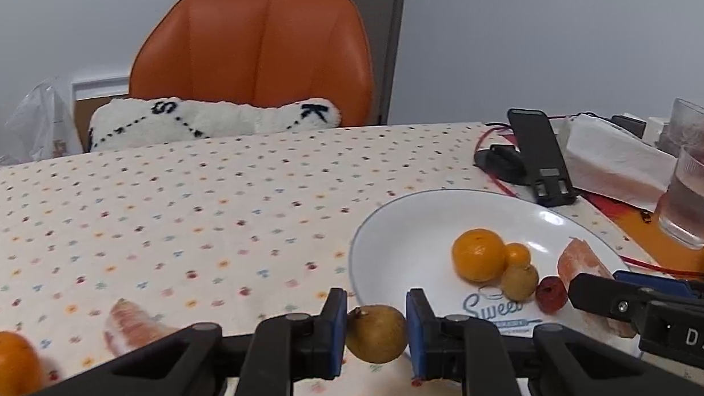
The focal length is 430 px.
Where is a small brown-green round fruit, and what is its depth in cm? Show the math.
Location: (378, 334)
Edge pixels: (376, 304), (376, 364)
Size in pixels = 364 - 304 = 60 px
Actual size ≈ 2.1 cm
Distance = focal length × actual size / size in pixels = 430 × 2.1 / 60 = 15.1 cm
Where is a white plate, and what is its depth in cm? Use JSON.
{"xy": [400, 240], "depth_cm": 30.4}
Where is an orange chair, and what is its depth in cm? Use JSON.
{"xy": [251, 62], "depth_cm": 76.9}
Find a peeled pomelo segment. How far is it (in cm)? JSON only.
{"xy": [581, 258], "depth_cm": 21.3}
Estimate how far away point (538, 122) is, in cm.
46.0
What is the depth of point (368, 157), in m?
0.47
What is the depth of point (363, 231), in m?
0.28
